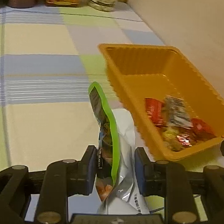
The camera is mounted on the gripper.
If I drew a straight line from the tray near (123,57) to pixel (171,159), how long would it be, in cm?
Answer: They're about 25.8 cm apart.
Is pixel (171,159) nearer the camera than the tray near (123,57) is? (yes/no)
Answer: Yes
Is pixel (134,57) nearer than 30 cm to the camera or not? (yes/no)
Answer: No
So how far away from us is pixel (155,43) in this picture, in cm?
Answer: Roughly 66.4 cm from the viewpoint.
